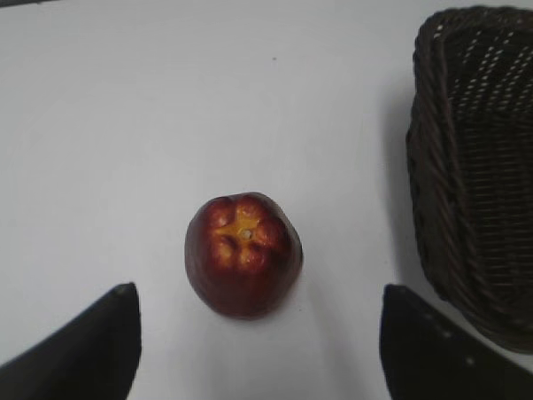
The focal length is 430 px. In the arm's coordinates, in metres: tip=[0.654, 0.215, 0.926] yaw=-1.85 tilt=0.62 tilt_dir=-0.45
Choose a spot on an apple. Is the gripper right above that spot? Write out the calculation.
Apple: pixel (243, 256)
Where the gripper would land: (221, 308)
Gap right in the picture: about 0.006 m
Gap up in the picture: about 0.027 m
Picture right, in the arm's axes = (cos(yaw), sin(yaw)) = (cos(-1.85), sin(-1.85)) = (-0.276, -0.961)
Picture up, in the arm's axes = (-sin(yaw), cos(yaw)) = (0.961, -0.276)
Move = gap right * picture right + gap up * picture up = 0.006 * (-0.276, -0.961) + 0.027 * (0.961, -0.276) = (0.024, -0.013) m
Target = tip + move = (0.654, 0.215) + (0.024, -0.013) = (0.678, 0.202) m
Distance to move = sqrt(0.024^2 + (-0.013)^2) = 0.027 m
Lined up (within 0.02 m)? 0.027 >= 0.02, so no
